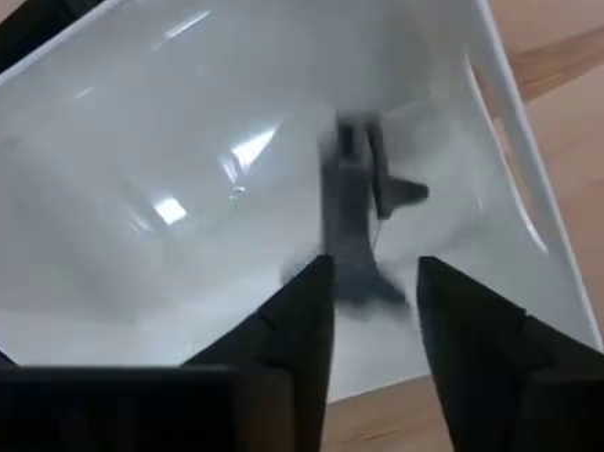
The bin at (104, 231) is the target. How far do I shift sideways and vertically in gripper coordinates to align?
0.116 m left, then 0.022 m down.

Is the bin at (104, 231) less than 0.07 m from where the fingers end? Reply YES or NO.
NO.

